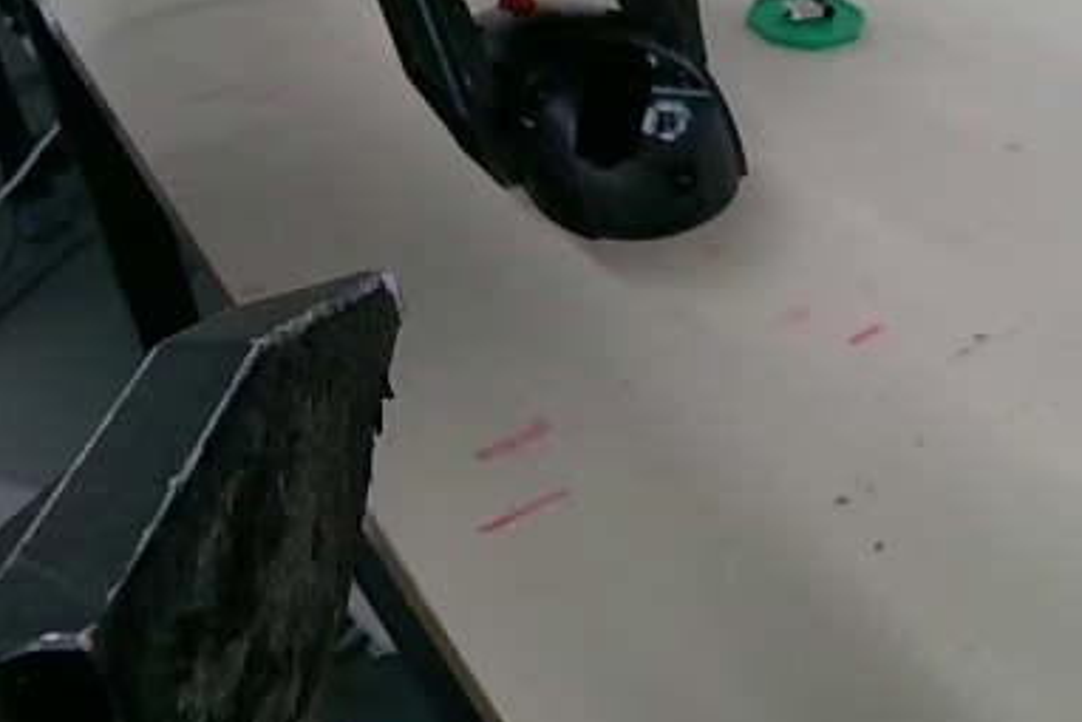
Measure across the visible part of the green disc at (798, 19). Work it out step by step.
Physical size ≈ 4.5 cm
Edges: (749, 19), (862, 19)
Size in the image = 862 - 749 = 113 px
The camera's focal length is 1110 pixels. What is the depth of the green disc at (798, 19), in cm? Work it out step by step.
Distance from the camera = focal length · physical size / size in the image = 1110 · 4.5 / 113 = 44.2 cm
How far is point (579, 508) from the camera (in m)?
0.249
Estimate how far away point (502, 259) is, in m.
0.321
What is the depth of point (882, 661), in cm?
21.8
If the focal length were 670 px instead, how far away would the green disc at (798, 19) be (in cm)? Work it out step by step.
Distance from the camera = focal length · physical size / size in the image = 670 · 4.5 / 113 = 26.7 cm
